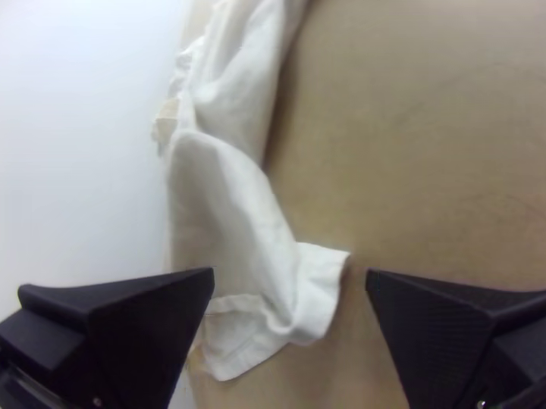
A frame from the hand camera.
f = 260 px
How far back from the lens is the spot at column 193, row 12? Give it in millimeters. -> 569 mm
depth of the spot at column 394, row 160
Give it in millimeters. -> 119 mm
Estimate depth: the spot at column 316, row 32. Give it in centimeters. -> 16.7 cm
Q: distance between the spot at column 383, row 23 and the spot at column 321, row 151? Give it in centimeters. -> 9.5 cm
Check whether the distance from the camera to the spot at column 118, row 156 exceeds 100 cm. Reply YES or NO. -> NO
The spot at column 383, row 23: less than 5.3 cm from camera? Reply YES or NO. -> NO
